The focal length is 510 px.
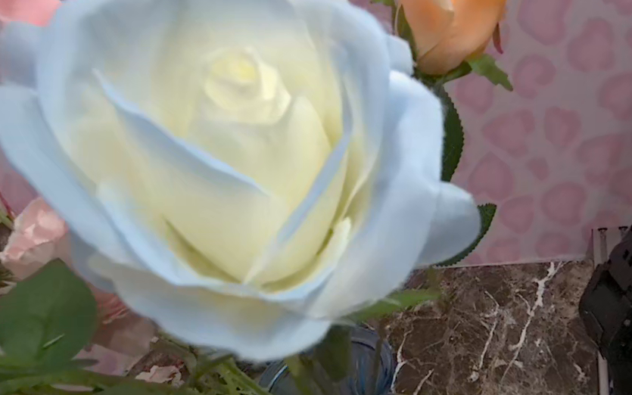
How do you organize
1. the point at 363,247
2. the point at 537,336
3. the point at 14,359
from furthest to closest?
the point at 537,336
the point at 14,359
the point at 363,247

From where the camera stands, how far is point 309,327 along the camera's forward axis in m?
0.08

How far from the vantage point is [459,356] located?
2.004 ft

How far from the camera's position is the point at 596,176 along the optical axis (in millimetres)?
689

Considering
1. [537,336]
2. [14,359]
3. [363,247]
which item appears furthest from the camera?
[537,336]

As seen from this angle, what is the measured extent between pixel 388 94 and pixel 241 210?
1.25 inches

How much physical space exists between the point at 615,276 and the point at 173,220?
0.42m

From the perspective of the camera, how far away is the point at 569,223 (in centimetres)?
73.5

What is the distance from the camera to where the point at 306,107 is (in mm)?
94

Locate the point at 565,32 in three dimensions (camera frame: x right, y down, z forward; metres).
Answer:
(0.322, -0.201, 0.631)

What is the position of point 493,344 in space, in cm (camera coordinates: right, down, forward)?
(22.6, 17.6, 60.5)

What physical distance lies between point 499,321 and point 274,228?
621 mm

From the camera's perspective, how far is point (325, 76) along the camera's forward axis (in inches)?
3.86

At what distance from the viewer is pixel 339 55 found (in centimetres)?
9.9

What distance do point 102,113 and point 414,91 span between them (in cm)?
5.3

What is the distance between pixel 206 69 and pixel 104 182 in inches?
0.95

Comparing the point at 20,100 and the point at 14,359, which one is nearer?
the point at 20,100

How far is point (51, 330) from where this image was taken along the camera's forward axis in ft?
0.65

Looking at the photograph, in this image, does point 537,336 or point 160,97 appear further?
point 537,336

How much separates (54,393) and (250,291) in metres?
0.16

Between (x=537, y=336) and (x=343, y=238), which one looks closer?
(x=343, y=238)

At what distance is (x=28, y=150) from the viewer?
9.3cm

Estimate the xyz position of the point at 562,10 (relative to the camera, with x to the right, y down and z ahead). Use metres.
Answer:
(0.313, -0.223, 0.622)
